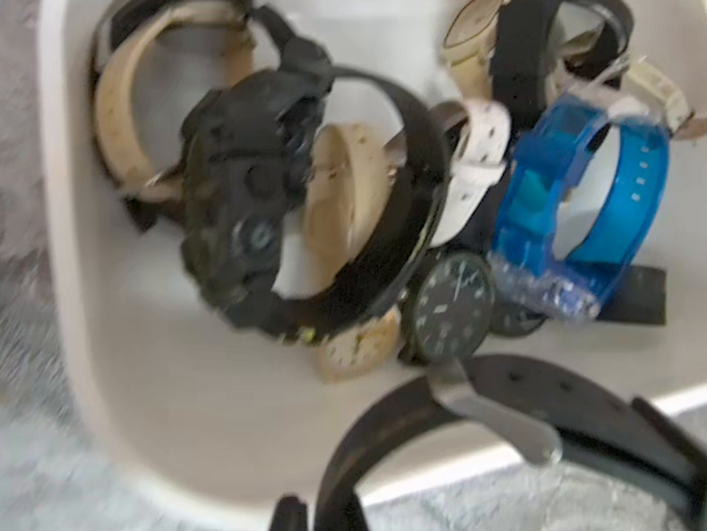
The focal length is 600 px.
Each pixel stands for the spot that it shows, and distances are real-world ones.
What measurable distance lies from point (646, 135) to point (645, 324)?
67 millimetres

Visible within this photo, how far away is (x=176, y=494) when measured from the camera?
0.472ft

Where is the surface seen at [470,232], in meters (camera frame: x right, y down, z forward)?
(0.039, -0.011, 0.204)

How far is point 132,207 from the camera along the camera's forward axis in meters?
0.182

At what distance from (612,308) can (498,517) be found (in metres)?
0.087

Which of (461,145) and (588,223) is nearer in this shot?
(461,145)

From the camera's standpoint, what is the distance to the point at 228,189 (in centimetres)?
13.7

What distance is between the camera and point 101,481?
19.9 cm

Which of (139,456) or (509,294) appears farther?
(509,294)

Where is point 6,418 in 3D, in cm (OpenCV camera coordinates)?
(-10.8, 4.3, 18.9)

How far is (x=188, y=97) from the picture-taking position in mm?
204

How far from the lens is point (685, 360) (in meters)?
0.221

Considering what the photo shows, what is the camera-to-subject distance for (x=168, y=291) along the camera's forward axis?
201 millimetres

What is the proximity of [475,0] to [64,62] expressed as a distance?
0.155 metres

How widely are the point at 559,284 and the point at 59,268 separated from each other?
0.152 metres

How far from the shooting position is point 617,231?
22.6 cm

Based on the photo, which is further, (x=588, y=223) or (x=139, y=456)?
(x=588, y=223)
